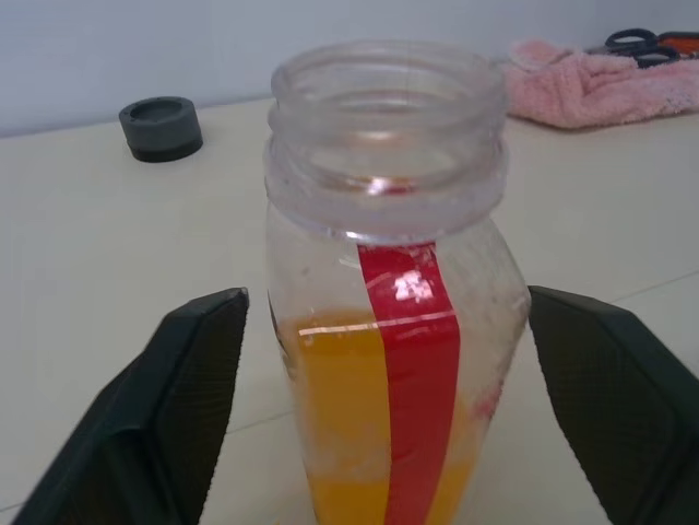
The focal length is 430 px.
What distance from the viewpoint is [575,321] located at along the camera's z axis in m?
0.08

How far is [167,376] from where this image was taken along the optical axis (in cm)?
6.3

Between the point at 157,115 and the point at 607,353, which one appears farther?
the point at 157,115

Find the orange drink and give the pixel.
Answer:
(339, 436)

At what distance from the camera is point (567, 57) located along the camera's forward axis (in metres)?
0.38

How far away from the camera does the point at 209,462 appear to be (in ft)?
0.24

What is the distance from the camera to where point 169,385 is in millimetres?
62

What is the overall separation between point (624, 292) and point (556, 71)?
239mm

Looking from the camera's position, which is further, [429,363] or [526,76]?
[526,76]

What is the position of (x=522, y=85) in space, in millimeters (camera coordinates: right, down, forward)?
(160, -167, 399)

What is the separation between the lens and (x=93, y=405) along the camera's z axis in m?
0.06

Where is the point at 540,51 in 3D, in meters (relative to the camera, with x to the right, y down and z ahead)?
(0.198, -0.223, 0.447)

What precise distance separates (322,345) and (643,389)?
4.8 centimetres

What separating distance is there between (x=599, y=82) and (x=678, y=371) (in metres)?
0.43

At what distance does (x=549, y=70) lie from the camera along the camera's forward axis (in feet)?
1.27

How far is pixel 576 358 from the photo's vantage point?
80 mm
